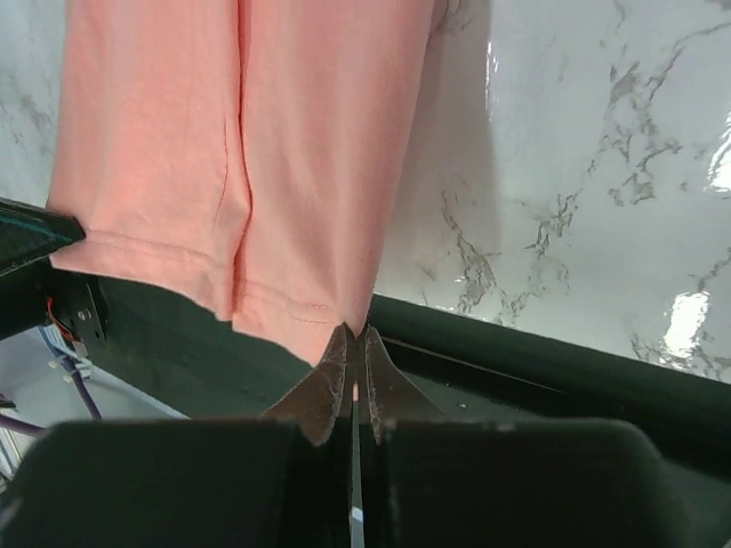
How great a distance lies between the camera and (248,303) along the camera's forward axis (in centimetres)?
20.8

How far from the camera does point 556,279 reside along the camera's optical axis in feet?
0.536

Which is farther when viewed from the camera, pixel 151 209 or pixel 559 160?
pixel 151 209

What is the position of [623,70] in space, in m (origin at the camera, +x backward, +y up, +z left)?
(-0.130, 0.060, -0.076)

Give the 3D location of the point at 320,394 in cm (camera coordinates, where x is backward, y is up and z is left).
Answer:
(-8.9, -2.4, 0.9)

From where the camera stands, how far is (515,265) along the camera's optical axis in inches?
6.69

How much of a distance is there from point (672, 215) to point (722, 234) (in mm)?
14

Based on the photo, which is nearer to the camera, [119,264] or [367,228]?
[367,228]

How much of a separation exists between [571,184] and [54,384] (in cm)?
56.4

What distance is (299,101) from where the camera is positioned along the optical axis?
0.550ft

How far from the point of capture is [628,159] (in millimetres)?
137

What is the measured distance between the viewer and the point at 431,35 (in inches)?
6.10

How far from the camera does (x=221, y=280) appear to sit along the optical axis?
216mm

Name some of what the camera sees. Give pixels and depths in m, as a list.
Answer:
- cloth (286, 148): 0.178 m

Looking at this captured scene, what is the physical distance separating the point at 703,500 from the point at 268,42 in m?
0.239

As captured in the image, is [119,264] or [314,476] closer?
[314,476]

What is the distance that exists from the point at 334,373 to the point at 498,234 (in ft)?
0.318

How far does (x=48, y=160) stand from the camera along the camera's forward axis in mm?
334
